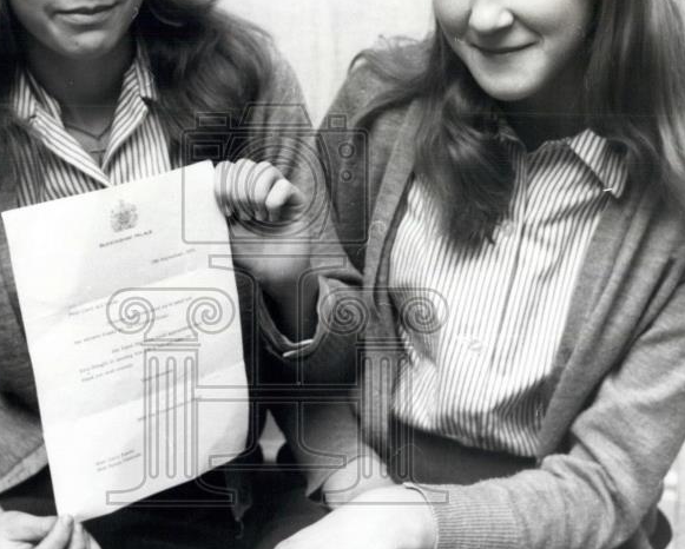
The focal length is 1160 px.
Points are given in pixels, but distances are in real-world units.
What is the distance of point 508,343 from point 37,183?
0.38 m

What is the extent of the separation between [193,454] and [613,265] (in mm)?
348

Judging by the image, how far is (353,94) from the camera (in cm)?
90

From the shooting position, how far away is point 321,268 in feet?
2.93

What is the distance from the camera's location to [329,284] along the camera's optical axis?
90 centimetres

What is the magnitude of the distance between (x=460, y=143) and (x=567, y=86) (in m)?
0.09

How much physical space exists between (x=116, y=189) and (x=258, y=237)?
114 millimetres

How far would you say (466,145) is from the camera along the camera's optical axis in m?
0.88

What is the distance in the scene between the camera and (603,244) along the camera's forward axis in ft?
2.84

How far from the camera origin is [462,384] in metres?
0.89

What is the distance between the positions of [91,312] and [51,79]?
0.59 ft

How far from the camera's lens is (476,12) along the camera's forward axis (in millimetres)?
848

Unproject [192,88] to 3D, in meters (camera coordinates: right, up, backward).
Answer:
(-0.11, 0.14, -0.88)

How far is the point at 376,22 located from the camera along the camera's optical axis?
0.89 meters

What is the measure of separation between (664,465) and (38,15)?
1.91 ft

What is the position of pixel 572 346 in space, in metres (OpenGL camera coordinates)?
(0.17, -0.05, -0.87)

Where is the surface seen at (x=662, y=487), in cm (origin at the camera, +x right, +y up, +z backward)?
(24, -16, -92)

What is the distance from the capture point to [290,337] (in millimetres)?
900
